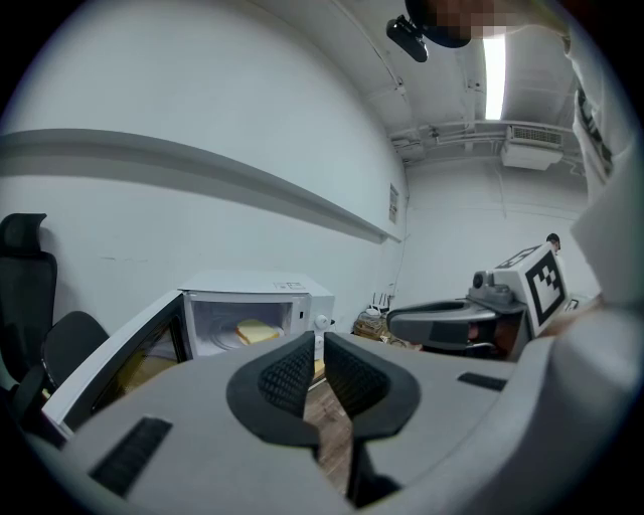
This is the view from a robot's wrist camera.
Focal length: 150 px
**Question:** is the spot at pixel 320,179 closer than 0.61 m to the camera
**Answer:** no

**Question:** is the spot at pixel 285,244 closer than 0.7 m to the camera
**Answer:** no

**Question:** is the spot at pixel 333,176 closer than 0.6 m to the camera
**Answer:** no

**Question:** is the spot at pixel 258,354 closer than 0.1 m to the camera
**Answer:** yes

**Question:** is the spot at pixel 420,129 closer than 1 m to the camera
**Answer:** no

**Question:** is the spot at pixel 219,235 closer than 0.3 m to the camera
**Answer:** no

